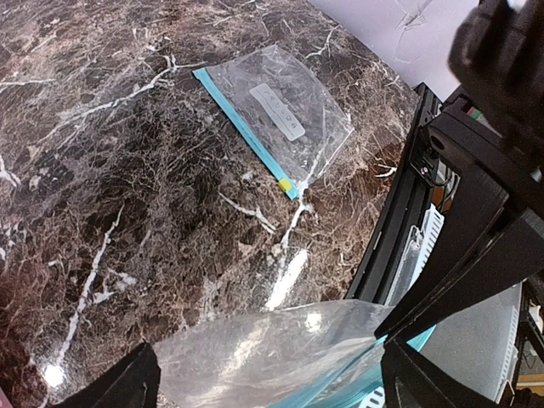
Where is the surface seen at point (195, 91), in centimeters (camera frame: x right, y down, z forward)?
(-8.3, -13.7, 32.8)

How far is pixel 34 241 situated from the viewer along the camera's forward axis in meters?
0.21

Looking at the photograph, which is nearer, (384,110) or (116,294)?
(116,294)

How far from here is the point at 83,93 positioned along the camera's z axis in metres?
0.27

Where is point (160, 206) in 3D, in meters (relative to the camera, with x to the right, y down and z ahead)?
(-0.100, 0.002, 0.267)

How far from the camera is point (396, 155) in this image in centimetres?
43.4

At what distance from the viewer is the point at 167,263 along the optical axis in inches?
9.94

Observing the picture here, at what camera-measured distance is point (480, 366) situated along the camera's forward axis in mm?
365

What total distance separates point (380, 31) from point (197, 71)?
1.552 ft

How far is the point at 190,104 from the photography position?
1.046 feet

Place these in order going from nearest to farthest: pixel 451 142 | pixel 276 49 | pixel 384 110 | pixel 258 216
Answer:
pixel 451 142 → pixel 258 216 → pixel 276 49 → pixel 384 110

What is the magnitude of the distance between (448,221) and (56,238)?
0.937ft

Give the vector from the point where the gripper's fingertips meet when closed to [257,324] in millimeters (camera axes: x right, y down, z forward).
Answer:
(-10, 60, 171)

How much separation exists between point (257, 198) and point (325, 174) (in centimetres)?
10.0

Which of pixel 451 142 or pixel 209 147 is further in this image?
pixel 209 147

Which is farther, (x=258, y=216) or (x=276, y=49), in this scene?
(x=276, y=49)

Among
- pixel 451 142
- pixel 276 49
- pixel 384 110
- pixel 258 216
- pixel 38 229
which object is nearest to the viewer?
pixel 451 142

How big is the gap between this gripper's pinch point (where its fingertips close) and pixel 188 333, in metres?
0.17

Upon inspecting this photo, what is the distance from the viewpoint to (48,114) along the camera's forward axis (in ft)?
0.81

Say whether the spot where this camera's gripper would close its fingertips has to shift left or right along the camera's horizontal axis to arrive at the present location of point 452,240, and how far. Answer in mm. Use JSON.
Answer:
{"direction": "right", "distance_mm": 64}

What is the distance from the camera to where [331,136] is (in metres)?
0.38

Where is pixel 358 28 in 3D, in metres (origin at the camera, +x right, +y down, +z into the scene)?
(0.218, -0.410, 0.570)

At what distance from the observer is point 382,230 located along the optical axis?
0.36 m

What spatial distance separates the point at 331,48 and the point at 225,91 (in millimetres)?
264

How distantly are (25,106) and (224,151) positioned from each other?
243mm

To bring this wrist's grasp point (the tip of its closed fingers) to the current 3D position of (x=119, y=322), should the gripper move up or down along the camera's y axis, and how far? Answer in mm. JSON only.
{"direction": "down", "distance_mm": 48}

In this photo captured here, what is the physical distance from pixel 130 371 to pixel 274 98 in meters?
0.35
